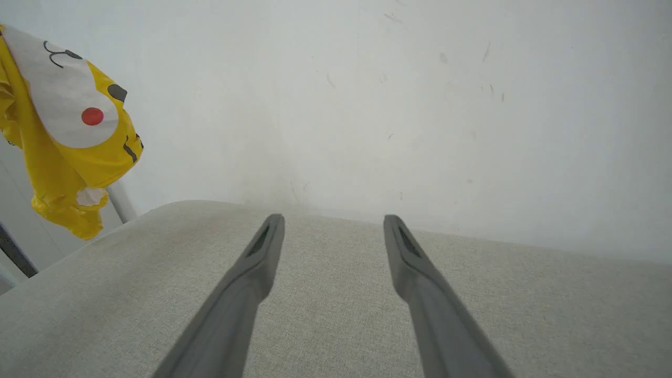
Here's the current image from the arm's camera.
From the viewpoint of this shot, is the surface at 369,296 under 20 inches away? (Y/N)
Y
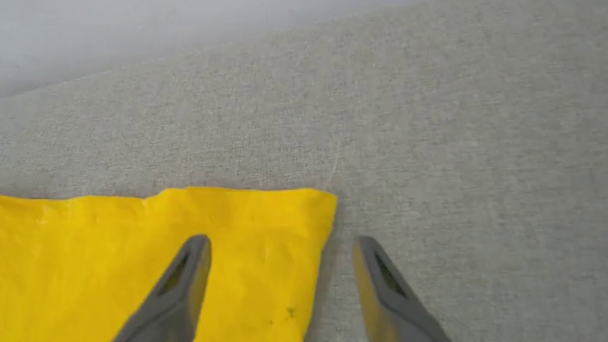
From the viewpoint of this shot, is the surface at 324,12 under 30 inches away? (Y/N)
Y
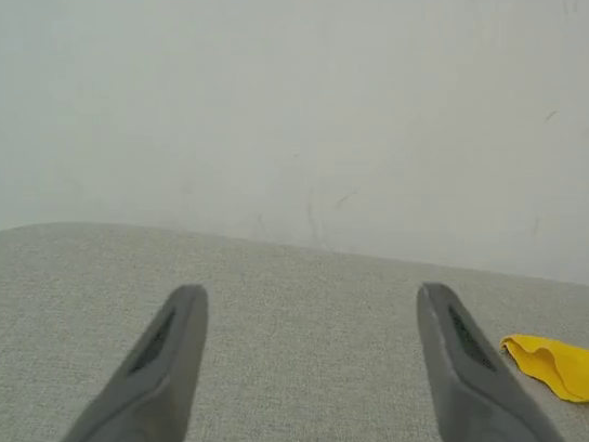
From the viewpoint of this shot, is the surface at 280,254 under 10 inches away? (Y/N)
N
